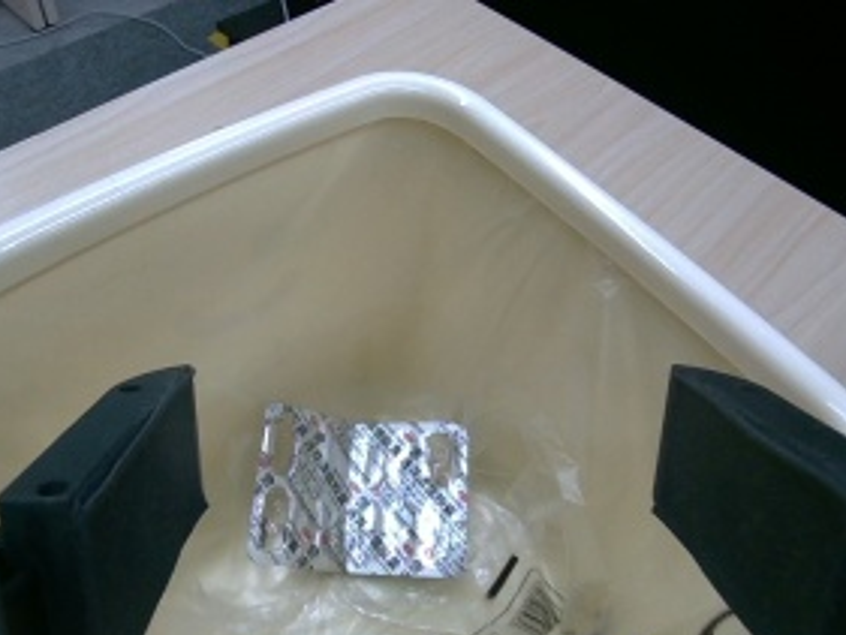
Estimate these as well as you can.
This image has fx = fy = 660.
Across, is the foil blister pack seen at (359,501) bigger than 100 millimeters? No.
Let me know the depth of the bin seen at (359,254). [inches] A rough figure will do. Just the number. 8
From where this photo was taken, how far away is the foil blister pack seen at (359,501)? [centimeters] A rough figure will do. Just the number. 24
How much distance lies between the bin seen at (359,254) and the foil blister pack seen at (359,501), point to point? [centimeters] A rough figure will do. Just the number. 9
